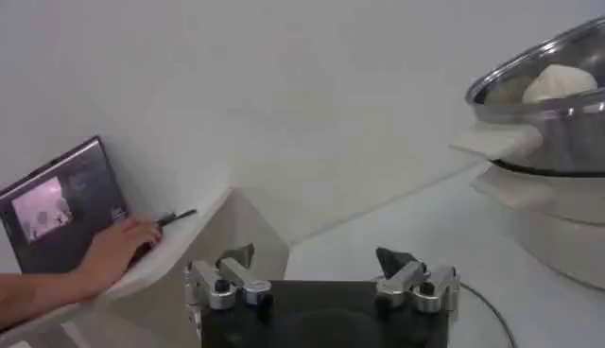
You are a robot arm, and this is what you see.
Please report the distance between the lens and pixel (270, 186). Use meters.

0.717 meters

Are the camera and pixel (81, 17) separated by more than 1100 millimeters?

No

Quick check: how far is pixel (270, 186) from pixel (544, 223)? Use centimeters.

50.9 centimeters

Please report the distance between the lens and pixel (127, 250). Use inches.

19.2 inches

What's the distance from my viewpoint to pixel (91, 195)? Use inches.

28.0 inches

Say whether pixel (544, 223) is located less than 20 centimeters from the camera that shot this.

No

